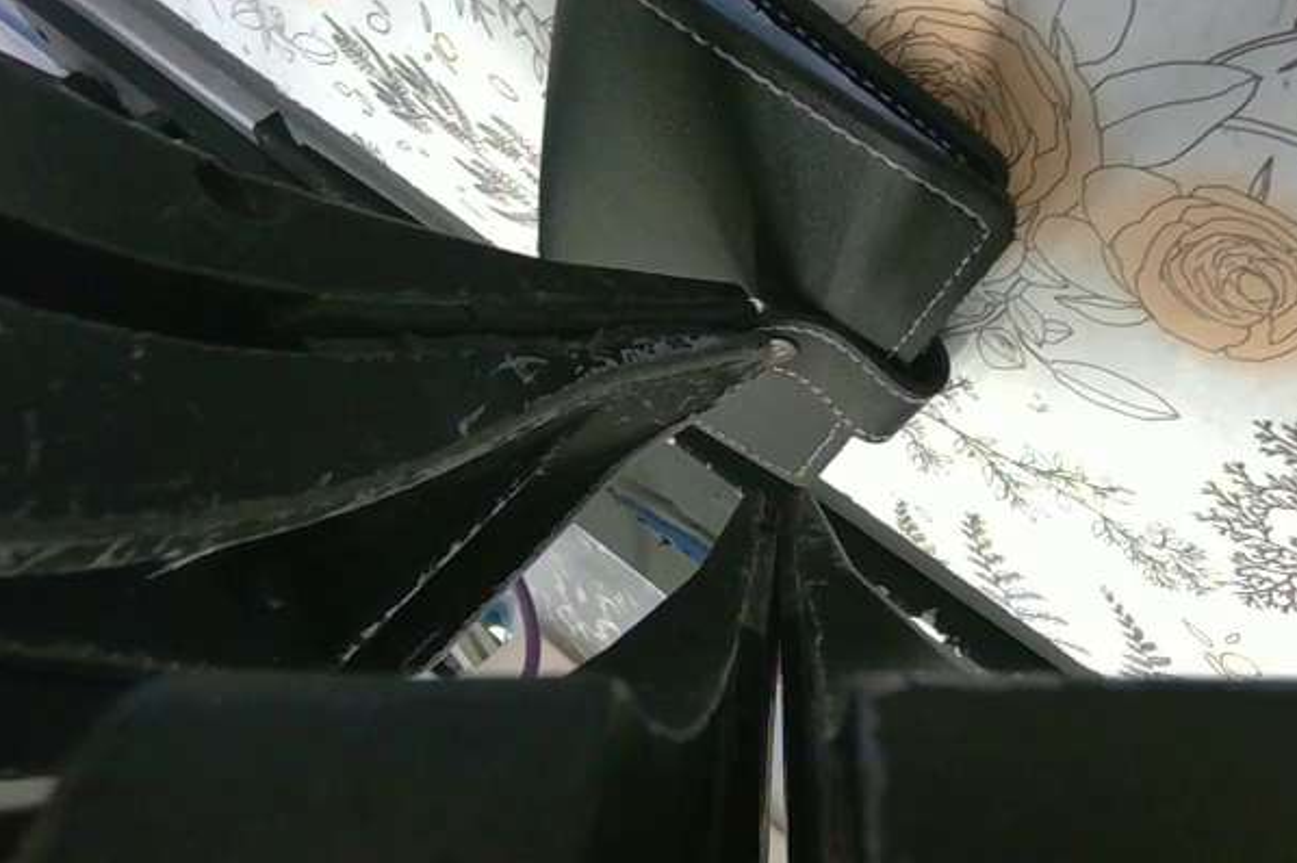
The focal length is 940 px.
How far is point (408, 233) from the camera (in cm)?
11.4
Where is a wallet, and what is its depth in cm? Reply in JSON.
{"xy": [753, 163], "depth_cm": 13.5}
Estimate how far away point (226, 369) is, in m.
0.083
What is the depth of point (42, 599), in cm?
7.2
